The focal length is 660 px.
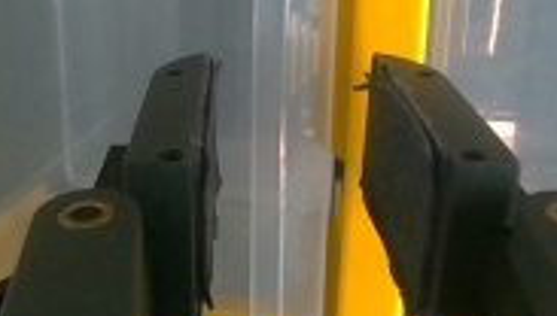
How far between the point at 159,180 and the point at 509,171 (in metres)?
0.039

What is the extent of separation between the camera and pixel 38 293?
60mm

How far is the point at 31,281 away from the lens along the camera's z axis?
0.062m

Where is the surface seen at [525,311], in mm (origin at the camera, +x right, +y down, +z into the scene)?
(26, 16, 73)

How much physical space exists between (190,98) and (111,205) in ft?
0.076

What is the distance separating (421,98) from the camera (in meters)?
0.086

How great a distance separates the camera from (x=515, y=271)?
73 millimetres

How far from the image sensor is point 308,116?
11.3 cm

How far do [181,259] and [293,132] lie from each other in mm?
41

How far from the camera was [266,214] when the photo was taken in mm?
118

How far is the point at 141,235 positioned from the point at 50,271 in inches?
0.41

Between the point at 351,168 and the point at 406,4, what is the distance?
3.0 cm

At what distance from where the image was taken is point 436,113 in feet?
0.273

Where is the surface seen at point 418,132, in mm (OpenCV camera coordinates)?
(17, -3, 81)

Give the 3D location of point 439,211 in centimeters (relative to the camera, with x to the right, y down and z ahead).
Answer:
(1.8, 0.6, 7.7)

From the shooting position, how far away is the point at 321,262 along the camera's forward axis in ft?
0.401

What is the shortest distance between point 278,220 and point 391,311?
0.089 feet

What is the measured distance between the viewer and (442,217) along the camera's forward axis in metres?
0.077
